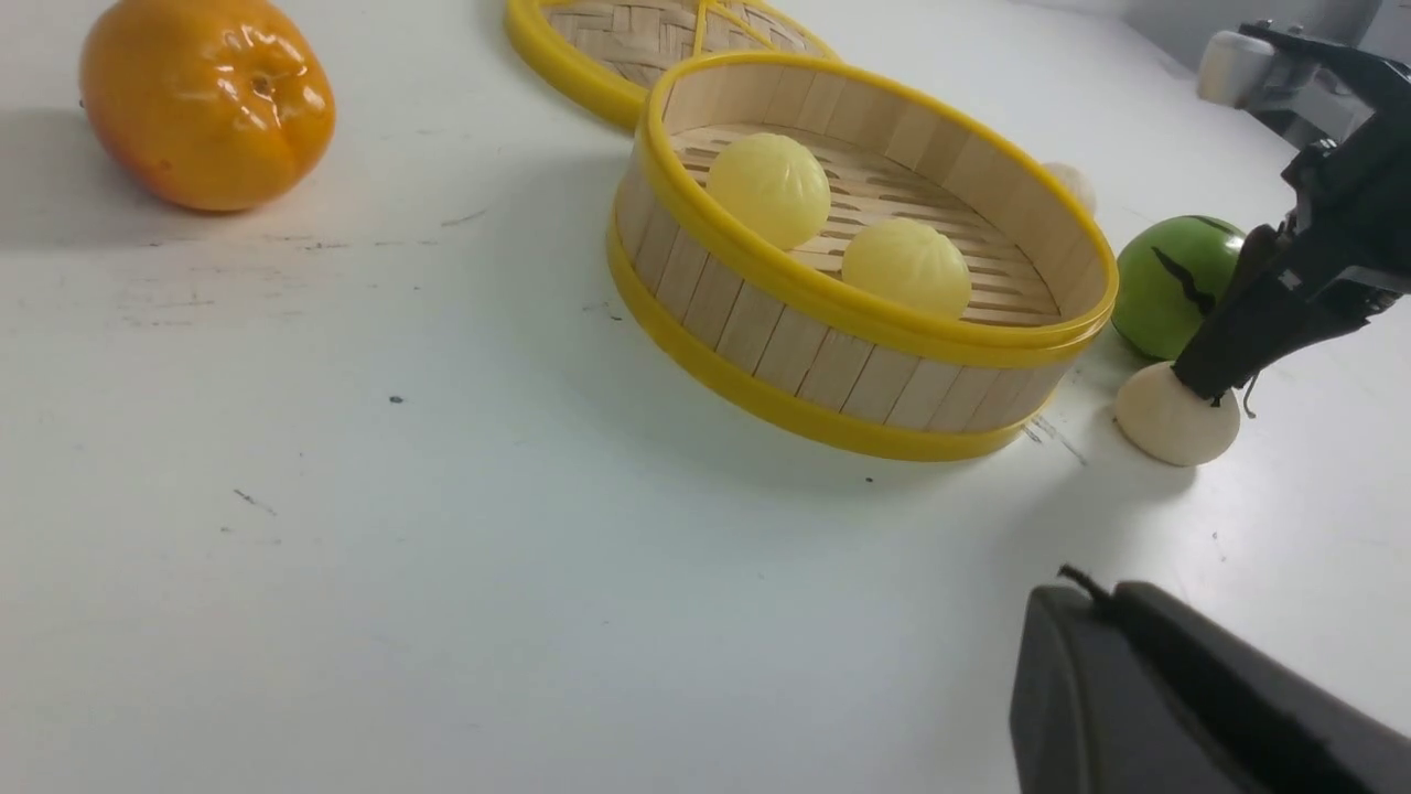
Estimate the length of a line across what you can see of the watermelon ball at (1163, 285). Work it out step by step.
Real span ≈ 7.0 cm
Opposite edges: (1125, 337), (1212, 219)
Span in the image = √((1212 - 1125)² + (337 - 219)²) = 147 px
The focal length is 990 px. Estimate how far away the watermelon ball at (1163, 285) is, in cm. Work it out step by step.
Depth = focal length × real span / span in the image = 990 × 7.0 / 147 = 47.1 cm
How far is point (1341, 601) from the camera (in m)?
0.427
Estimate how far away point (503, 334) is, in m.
0.376
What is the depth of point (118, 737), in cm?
22.8
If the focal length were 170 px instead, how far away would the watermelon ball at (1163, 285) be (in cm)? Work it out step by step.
Depth = focal length × real span / span in the image = 170 × 7.0 / 147 = 8.1 cm
